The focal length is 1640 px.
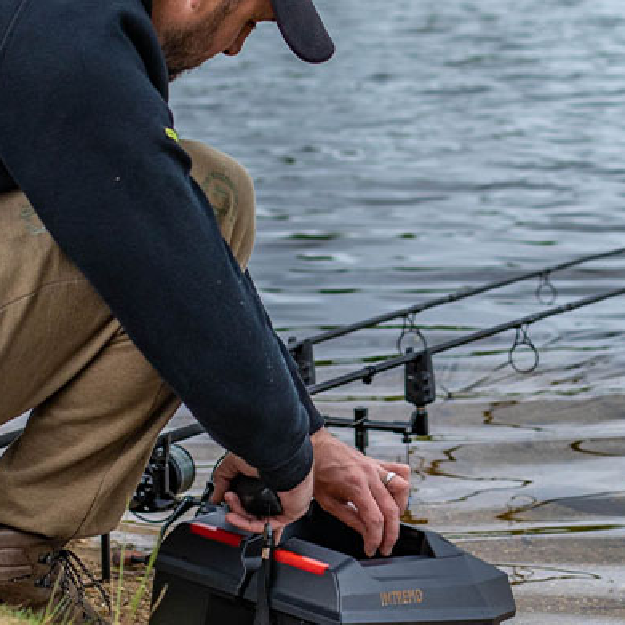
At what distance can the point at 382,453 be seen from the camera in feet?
16.4

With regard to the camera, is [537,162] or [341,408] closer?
[341,408]

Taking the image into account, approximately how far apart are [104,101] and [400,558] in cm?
98

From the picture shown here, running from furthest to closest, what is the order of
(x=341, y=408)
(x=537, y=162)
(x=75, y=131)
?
(x=537, y=162)
(x=341, y=408)
(x=75, y=131)

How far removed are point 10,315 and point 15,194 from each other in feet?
0.61

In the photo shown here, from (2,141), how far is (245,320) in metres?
0.43

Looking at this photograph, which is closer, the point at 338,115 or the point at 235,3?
the point at 235,3

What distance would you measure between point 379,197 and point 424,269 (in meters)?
1.80

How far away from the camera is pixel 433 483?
4664mm

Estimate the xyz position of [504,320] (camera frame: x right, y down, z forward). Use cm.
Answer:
(79, 3, 670)

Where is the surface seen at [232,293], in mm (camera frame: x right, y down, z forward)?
(-116, -28, 2375)

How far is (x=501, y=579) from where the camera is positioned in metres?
2.87

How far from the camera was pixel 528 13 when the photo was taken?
1714 cm

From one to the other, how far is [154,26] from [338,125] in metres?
9.22

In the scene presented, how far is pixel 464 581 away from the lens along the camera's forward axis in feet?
9.19

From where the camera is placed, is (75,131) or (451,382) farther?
(451,382)

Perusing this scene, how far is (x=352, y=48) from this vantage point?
1486cm

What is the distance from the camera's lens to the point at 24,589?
267 centimetres

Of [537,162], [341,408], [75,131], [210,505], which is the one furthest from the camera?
[537,162]

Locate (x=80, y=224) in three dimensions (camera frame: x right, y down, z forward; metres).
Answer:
(-0.33, -0.12, 2.32)

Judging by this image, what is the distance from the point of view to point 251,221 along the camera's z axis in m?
2.72

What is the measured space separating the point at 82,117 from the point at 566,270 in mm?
5575

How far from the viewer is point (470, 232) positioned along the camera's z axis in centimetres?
848
